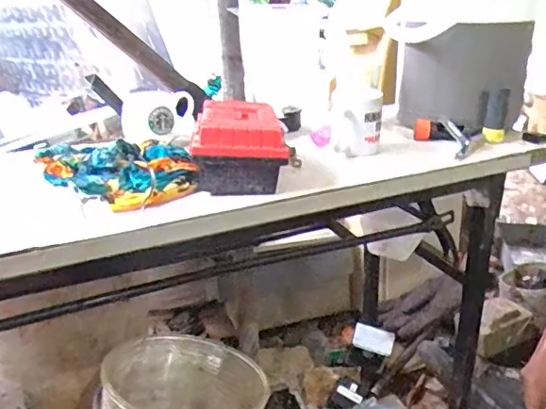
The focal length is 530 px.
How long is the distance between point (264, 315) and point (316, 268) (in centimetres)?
23.5

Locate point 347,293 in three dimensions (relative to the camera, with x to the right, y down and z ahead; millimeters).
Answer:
(218, 261, 1552)

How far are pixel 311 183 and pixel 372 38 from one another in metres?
0.805

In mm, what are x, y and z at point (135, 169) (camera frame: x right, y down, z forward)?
(-185, -48, 716)

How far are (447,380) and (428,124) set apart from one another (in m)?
0.558

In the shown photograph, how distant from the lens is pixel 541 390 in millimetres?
1157

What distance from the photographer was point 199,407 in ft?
3.490

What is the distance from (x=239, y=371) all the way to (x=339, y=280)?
1.852 feet

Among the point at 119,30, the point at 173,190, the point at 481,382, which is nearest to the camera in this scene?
the point at 173,190

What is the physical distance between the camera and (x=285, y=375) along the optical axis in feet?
4.221

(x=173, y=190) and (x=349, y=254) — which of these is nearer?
(x=173, y=190)

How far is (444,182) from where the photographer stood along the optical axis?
805mm

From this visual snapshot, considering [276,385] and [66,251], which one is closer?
[66,251]

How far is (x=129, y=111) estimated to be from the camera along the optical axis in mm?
875

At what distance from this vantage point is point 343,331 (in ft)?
4.812

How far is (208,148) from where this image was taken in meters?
0.671

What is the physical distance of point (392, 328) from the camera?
1.408 m

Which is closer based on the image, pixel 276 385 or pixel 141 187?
pixel 141 187

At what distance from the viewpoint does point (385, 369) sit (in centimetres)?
135.7

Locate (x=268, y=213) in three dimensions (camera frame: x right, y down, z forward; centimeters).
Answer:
(-0.6, 1.2, 68.7)

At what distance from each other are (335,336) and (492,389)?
44.2 cm

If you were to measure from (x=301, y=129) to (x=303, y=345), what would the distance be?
70.0 centimetres

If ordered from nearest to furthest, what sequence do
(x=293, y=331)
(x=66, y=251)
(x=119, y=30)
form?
(x=66, y=251), (x=119, y=30), (x=293, y=331)
